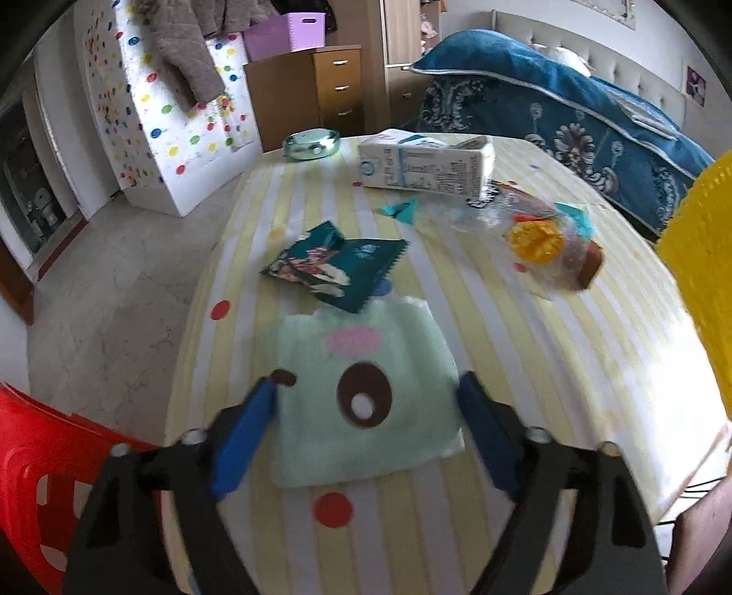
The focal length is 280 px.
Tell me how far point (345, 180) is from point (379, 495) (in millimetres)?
249

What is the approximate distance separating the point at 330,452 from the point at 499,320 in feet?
0.354

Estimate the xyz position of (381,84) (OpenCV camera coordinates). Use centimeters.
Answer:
(8.6, -117.7, 113.1)

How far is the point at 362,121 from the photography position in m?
1.321

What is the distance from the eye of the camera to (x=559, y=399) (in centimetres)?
10.9

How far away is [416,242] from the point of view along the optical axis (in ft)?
0.602

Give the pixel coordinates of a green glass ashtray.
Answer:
(312,143)

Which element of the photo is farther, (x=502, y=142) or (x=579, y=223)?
(x=502, y=142)

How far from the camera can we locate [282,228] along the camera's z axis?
205mm

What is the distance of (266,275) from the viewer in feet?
0.569

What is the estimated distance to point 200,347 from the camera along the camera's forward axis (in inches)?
5.64

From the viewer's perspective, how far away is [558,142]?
384 millimetres

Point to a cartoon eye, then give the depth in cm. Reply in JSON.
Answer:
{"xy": [362, 393], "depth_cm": 10.7}

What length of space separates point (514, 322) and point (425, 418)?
78 millimetres

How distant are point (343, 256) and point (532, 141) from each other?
21.02 inches

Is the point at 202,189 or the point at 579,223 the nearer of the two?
the point at 579,223

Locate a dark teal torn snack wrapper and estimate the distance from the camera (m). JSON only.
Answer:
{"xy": [339, 270], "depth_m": 0.146}

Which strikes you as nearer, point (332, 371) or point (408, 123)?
point (332, 371)

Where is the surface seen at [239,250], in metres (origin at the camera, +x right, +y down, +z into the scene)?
(-0.094, -0.044, 0.194)

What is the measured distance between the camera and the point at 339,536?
83mm
